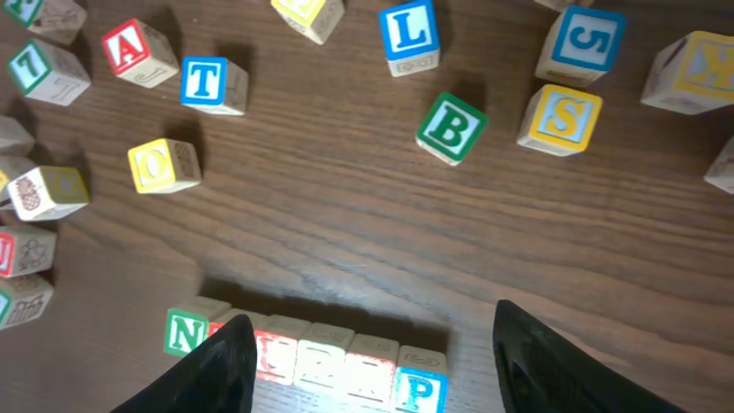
1. Would moving the gripper rightward in the image take it from the yellow-faced cube located at (164, 162) toward the green block located at (454, 124)?
A. no B. yes
B
2. Is the gripper's left side, from the camera's view, the side facing the green block located at (454, 124)?
A. no B. yes
A
